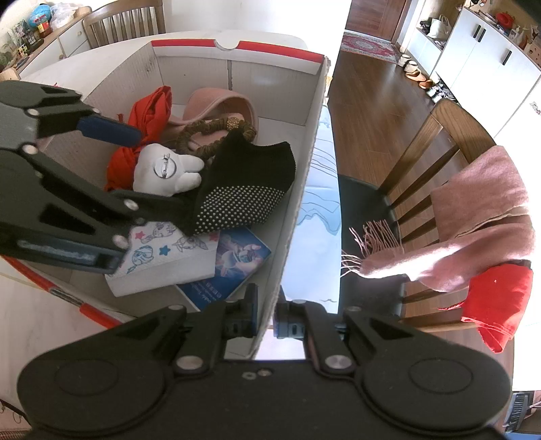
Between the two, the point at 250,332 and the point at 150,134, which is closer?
the point at 250,332

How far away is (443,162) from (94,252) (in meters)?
0.602

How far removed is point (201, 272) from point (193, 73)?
0.791 ft

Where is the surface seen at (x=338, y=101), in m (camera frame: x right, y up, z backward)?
(0.486, 0.845, -1.442)

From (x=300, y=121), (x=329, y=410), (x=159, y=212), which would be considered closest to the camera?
(x=329, y=410)

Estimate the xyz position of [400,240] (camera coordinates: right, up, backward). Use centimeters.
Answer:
(35.9, -2.3, -59.5)

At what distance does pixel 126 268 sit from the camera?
0.168 metres

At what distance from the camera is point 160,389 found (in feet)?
0.145

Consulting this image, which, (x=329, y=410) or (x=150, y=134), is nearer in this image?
(x=329, y=410)

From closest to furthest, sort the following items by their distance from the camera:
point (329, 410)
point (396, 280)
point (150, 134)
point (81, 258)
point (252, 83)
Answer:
1. point (329, 410)
2. point (81, 258)
3. point (150, 134)
4. point (252, 83)
5. point (396, 280)

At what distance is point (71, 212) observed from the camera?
7.8cm

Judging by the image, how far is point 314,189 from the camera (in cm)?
26.8

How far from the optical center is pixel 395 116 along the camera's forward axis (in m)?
1.444

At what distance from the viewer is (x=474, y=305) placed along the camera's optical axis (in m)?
0.258

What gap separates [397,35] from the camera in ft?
6.308

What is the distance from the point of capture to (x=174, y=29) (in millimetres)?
895

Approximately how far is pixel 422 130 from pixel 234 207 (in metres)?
0.508

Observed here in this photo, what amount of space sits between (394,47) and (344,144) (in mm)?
2062

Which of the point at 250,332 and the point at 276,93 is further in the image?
the point at 276,93

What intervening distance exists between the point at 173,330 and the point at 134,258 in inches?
4.84

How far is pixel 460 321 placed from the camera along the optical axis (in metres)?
0.314

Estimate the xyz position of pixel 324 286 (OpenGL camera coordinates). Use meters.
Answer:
(0.056, -0.051, -0.227)

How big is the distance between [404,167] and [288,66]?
475 mm
